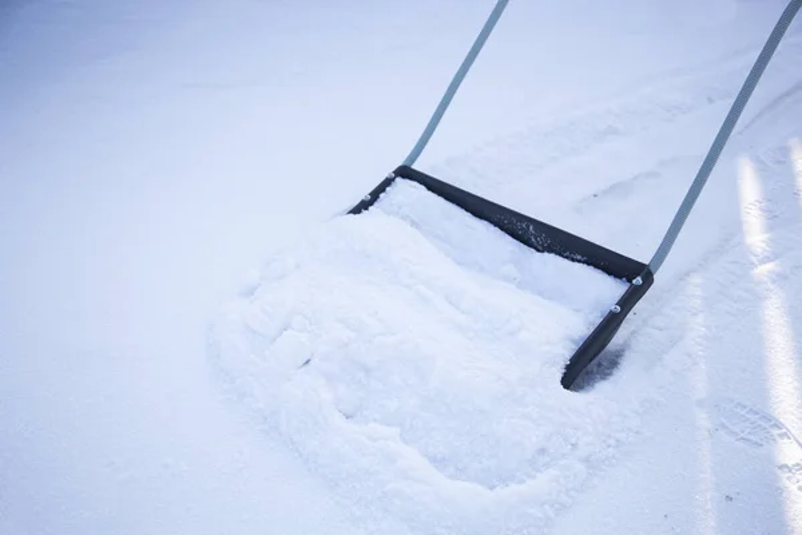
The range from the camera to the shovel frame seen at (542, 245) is 179.5 centimeters.
